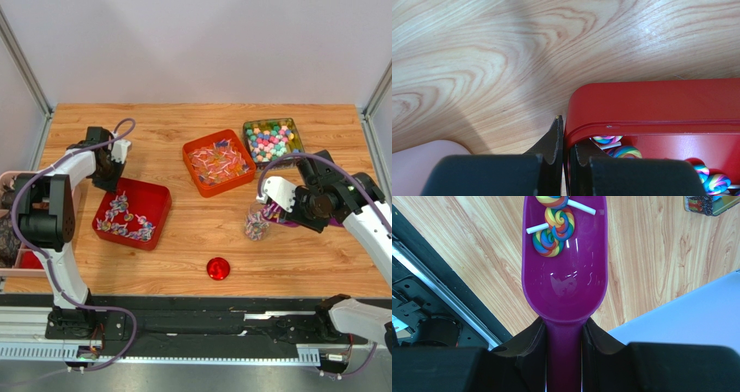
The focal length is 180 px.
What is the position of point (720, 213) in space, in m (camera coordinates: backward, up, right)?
(-0.291, 0.134, 0.262)

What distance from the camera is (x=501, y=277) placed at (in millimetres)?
308

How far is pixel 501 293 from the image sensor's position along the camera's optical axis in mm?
324

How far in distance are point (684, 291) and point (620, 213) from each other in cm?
31.5

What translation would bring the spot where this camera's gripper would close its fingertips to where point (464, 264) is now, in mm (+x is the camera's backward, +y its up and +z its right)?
(-128, 64, -157)

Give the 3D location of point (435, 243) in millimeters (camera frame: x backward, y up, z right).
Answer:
(-251, 72, -186)

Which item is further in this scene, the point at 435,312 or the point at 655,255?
the point at 655,255

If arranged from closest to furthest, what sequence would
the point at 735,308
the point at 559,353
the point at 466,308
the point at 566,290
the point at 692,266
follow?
the point at 559,353, the point at 566,290, the point at 466,308, the point at 692,266, the point at 735,308

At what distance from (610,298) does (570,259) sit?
30.3 centimetres

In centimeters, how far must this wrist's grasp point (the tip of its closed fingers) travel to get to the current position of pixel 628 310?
34.5

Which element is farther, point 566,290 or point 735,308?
point 735,308

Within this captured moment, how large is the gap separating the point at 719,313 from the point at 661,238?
12.34 inches

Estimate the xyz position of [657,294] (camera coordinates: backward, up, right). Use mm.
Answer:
(-446, -2, 240)

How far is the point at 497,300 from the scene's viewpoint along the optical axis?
0.331m

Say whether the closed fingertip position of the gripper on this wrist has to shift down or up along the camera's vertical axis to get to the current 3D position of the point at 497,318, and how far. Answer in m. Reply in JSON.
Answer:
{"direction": "down", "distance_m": 0.033}

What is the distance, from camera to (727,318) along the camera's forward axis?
465mm

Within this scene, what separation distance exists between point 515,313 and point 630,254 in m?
0.263

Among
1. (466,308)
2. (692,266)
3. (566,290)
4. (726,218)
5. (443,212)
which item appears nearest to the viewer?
(566,290)

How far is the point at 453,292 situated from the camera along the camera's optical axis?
1.054 ft

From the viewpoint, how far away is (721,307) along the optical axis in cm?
49.1

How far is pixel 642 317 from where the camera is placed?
0.511m

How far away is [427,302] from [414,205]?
0.493 feet

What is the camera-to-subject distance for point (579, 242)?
12.2 centimetres

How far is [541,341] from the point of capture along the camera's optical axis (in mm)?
89

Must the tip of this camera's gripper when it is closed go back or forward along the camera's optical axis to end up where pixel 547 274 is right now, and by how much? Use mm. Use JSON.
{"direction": "back", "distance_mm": 21}

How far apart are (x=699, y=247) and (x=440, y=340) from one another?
1.779ft

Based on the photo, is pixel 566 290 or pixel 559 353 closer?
pixel 559 353
